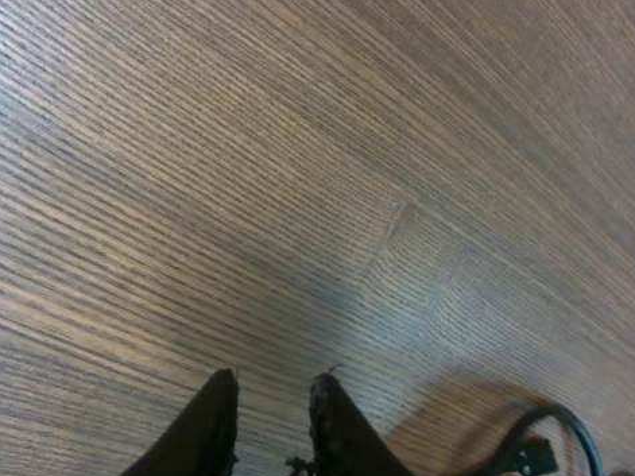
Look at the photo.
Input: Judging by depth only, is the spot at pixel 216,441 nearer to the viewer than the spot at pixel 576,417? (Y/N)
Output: Y
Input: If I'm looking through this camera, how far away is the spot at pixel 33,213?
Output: 11.3 centimetres
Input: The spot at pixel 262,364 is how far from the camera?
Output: 15.1 centimetres
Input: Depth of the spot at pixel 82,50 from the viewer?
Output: 11.4 centimetres
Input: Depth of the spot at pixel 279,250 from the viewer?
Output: 14.9 centimetres
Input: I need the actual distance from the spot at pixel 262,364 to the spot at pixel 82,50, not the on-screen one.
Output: 11.2 centimetres
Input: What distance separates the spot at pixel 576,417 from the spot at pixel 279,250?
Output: 19.9 centimetres
